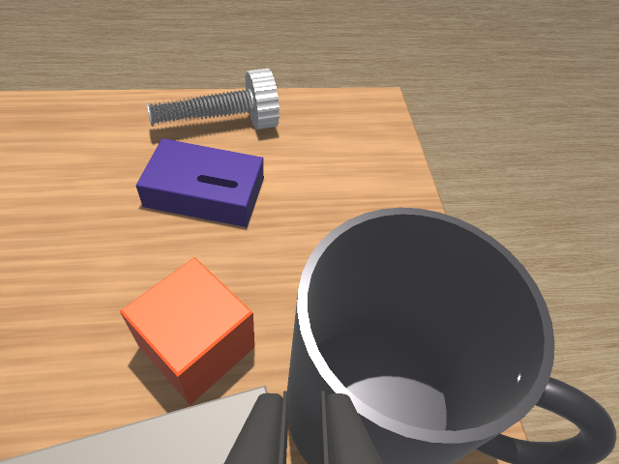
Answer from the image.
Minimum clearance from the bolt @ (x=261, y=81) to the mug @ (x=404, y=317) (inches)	5.7 inches
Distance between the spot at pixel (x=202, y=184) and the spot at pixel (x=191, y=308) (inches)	3.6 inches
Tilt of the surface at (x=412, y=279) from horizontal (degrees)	90°
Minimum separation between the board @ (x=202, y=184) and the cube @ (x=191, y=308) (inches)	2.0 inches
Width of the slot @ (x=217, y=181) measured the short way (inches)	0.2 inches
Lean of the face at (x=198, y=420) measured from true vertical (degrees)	90°
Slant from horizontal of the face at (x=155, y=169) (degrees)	0°
